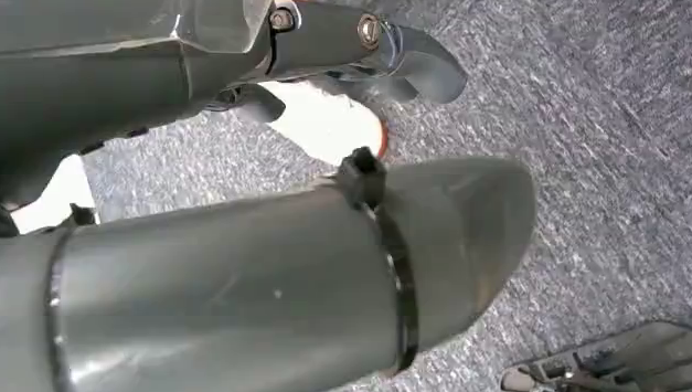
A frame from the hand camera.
Seen from the camera, pixel x=639, y=187 lies at a depth of fifty-three centimetres.
The camera is separated from pixel x=397, y=390 by seventy-four centimetres.
The depth of pixel x=129, y=169 is one hundred sixteen centimetres.
